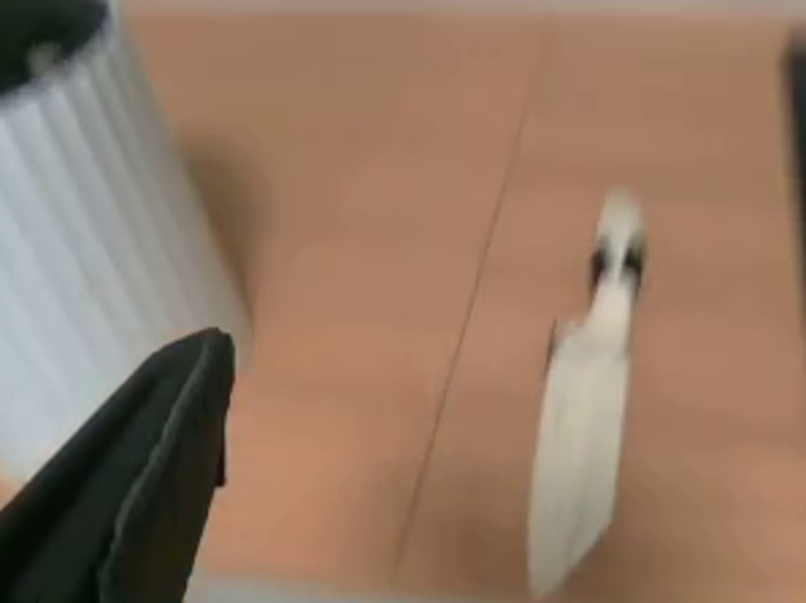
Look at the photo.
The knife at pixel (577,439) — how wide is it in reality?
About 4.4cm
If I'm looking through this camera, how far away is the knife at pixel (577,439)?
About 44.2cm
